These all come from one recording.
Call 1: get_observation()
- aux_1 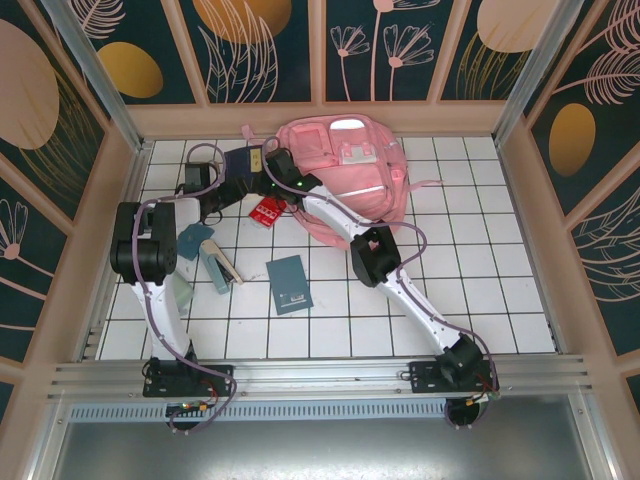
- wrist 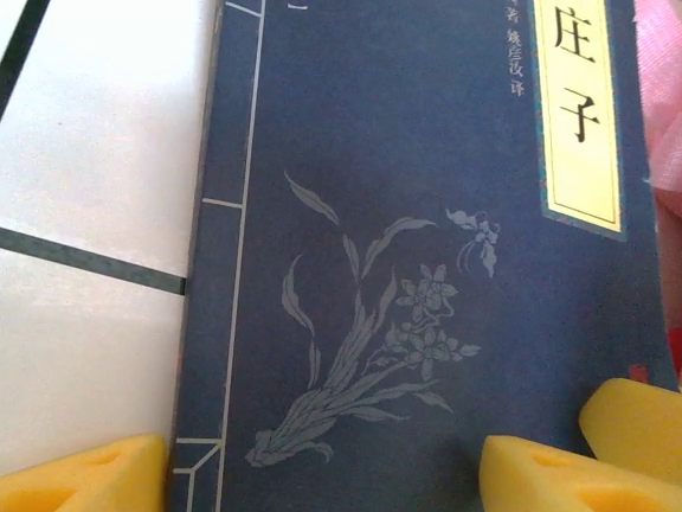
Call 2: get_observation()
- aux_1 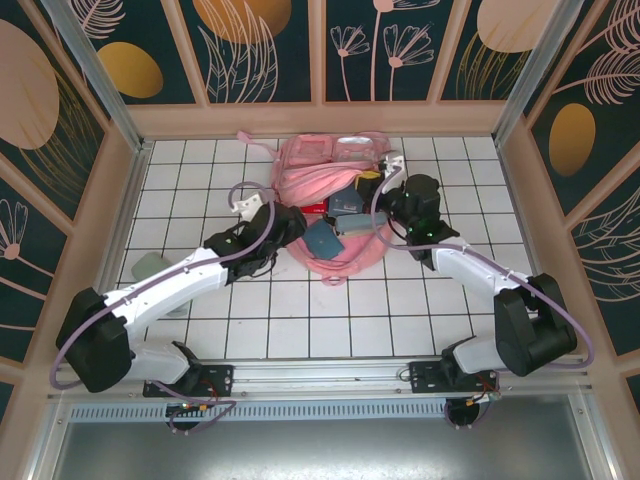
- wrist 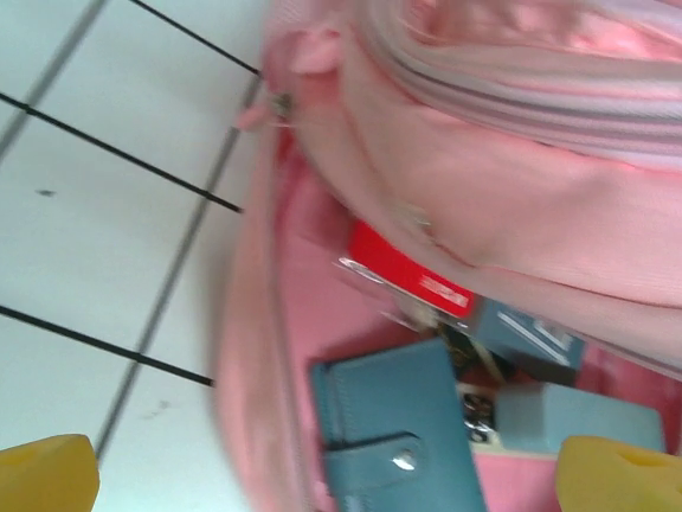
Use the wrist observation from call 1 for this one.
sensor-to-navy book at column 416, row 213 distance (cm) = 11.4
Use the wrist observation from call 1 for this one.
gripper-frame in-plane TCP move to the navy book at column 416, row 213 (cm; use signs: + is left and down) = [-2.2, -3.8]
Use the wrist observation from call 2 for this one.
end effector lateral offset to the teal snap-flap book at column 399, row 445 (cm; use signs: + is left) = -3.8
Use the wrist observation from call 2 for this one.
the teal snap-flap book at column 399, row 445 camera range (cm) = 23.4
